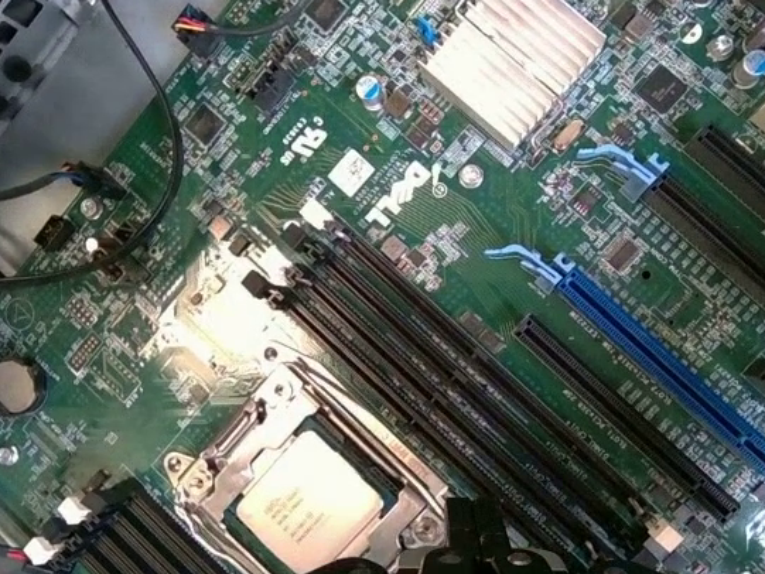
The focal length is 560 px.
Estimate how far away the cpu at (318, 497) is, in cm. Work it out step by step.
True span ~ 4.1 cm
Opposite edges: (268, 548), (351, 465)
Span in the image = sqrt((351 - 268)**2 + (548 - 465)**2) = 117 px
Distance from the camera = focal length * true span / span in the image = 560 * 4.1 / 117 = 19.6 cm
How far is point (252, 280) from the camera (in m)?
0.177
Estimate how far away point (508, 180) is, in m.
0.184
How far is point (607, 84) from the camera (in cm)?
17.9
